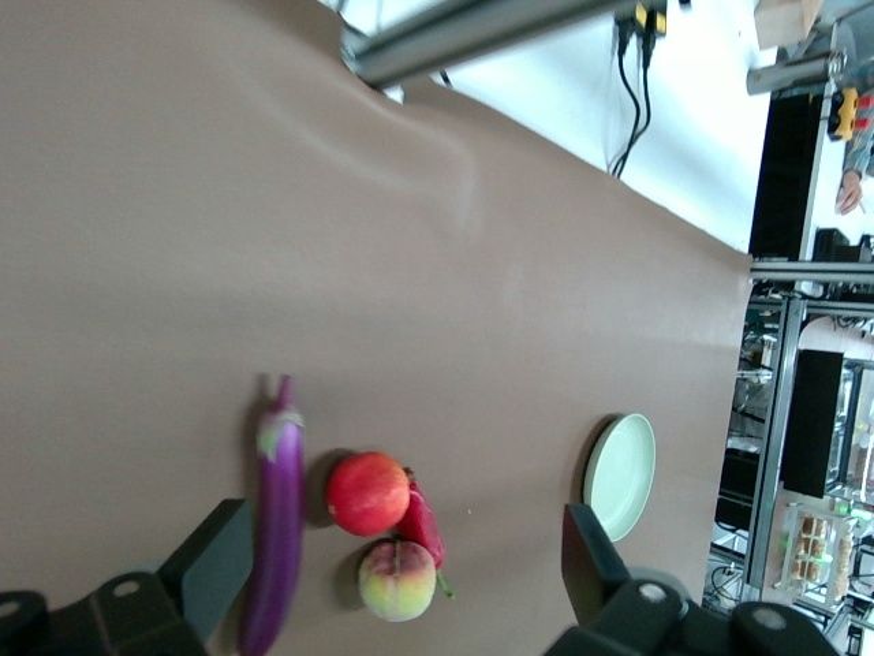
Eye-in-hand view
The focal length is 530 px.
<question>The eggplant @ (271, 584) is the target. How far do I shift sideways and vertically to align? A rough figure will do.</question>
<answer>left 14 cm; down 18 cm</answer>
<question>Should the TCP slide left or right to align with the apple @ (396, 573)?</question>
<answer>left</answer>
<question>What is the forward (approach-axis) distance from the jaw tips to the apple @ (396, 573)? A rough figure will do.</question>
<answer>35 cm</answer>
